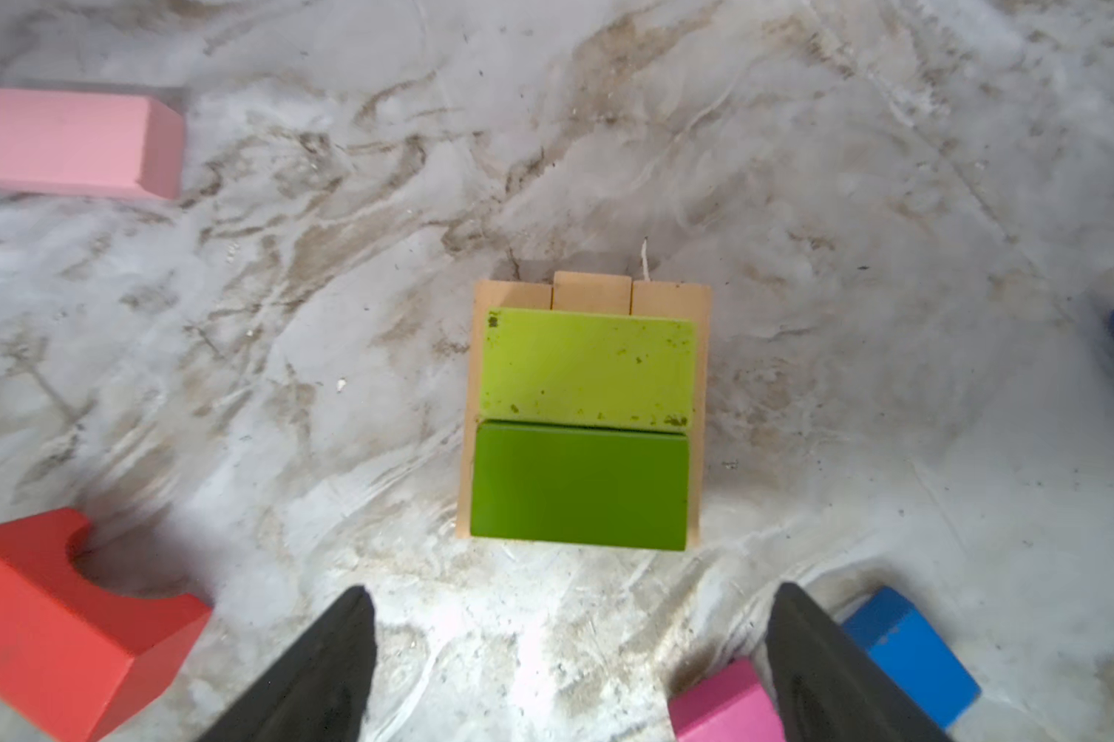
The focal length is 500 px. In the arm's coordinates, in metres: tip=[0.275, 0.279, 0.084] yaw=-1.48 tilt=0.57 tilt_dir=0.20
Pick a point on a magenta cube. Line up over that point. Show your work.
Magenta cube: at (727, 722)
Going straight down, the gripper lands at: (577, 540)
Error right in the picture ≈ 0.042 m
Error up in the picture ≈ -0.052 m
Picture right, in the arm's axes = (cos(yaw), sin(yaw)) = (cos(-1.48), sin(-1.48)) = (0.091, -0.996)
Picture up, in the arm's axes = (-sin(yaw), cos(yaw)) = (0.996, 0.091)
Move = error right · picture right + error up · picture up = 0.042 · (0.091, -0.996) + (-0.052) · (0.996, 0.091) = (-0.048, -0.047) m
New position = tip + move = (0.275, 0.279) + (-0.048, -0.047) = (0.227, 0.232) m
Distance to move = √((-0.048)² + (-0.047)²) = 0.067 m
Lined up before moving (within 0.02 m)? 0.067 ≥ 0.02, so no
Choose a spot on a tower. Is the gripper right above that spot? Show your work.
Tower: at (581, 426)
Going straight down, the gripper lands at: (577, 540)
Error right in the picture ≈ 0.001 m
Error up in the picture ≈ 0.029 m
Picture right, in the arm's axes = (cos(yaw), sin(yaw)) = (cos(-1.48), sin(-1.48)) = (0.091, -0.996)
Picture up, in the arm's axes = (-sin(yaw), cos(yaw)) = (0.996, 0.091)
Move = error right · picture right + error up · picture up = 0.001 · (0.091, -0.996) + 0.029 · (0.996, 0.091) = (0.029, 0.002) m
New position = tip + move = (0.275, 0.279) + (0.029, 0.002) = (0.304, 0.281) m
Distance to move = √(0.029² + 0.002²) = 0.029 m
Lined up (within 0.02 m)? 0.029 ≥ 0.02, so no
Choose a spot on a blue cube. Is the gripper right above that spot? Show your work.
Blue cube: at (911, 655)
Going straight down, the gripper lands at: (577, 540)
Error right in the picture ≈ 0.096 m
Error up in the picture ≈ -0.035 m
Picture right, in the arm's axes = (cos(yaw), sin(yaw)) = (cos(-1.48), sin(-1.48)) = (0.091, -0.996)
Picture up, in the arm's axes = (-sin(yaw), cos(yaw)) = (0.996, 0.091)
Move = error right · picture right + error up · picture up = 0.096 · (0.091, -0.996) + (-0.035) · (0.996, 0.091) = (-0.026, -0.099) m
New position = tip + move = (0.275, 0.279) + (-0.026, -0.099) = (0.249, 0.180) m
Distance to move = √((-0.026)² + (-0.099)²) = 0.102 m
Lined up (within 0.02 m)? 0.102 ≥ 0.02, so no
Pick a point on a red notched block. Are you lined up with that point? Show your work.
Red notched block: at (58, 626)
Going straight down, the gripper lands at: (577, 540)
Error right in the picture ≈ -0.145 m
Error up in the picture ≈ -0.022 m
Picture right, in the arm's axes = (cos(yaw), sin(yaw)) = (cos(-1.48), sin(-1.48)) = (0.091, -0.996)
Picture up, in the arm's axes = (-sin(yaw), cos(yaw)) = (0.996, 0.091)
Move = error right · picture right + error up · picture up = -0.145 · (0.091, -0.996) + (-0.022) · (0.996, 0.091) = (-0.035, 0.142) m
New position = tip + move = (0.275, 0.279) + (-0.035, 0.142) = (0.240, 0.421) m
Distance to move = √((-0.035)² + 0.142²) = 0.146 m
Lined up (within 0.02 m)? 0.146 ≥ 0.02, so no
